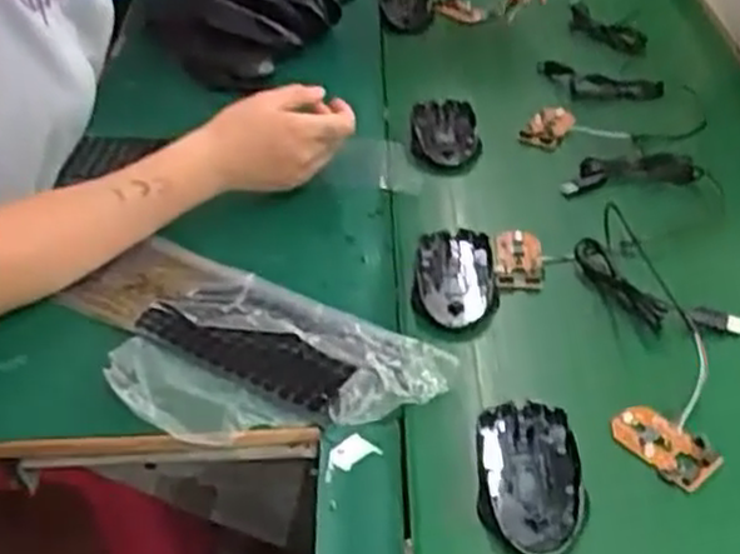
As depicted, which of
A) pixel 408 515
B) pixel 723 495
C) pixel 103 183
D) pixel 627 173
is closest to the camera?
pixel 408 515

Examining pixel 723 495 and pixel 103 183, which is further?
pixel 103 183

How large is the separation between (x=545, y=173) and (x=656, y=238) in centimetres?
14.3

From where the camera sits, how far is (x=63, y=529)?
108.2cm

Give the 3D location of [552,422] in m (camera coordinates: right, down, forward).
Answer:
(0.123, 0.098, 0.599)

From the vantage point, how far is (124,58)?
1049 mm

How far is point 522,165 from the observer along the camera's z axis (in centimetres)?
85.4

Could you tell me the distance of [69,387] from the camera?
627 millimetres

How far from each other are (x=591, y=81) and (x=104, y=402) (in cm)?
61.0

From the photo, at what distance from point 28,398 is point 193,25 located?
561 millimetres

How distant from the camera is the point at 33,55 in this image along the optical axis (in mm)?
703

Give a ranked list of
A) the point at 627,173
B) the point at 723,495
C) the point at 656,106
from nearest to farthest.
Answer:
1. the point at 723,495
2. the point at 627,173
3. the point at 656,106

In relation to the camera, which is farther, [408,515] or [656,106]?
[656,106]

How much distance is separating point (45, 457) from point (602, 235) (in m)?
0.456

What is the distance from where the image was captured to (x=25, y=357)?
67.3 cm

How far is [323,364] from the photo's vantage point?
63.4 centimetres

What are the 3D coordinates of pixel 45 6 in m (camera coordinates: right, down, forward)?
(-0.254, -0.213, 0.741)

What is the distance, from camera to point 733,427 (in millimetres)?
636

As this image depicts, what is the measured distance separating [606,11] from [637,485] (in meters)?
0.753

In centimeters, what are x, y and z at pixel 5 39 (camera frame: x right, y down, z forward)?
(-26.1, -17.2, 68.2)

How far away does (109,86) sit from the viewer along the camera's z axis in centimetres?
106.0

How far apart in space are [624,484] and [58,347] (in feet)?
1.369

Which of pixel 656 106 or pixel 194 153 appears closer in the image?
pixel 194 153
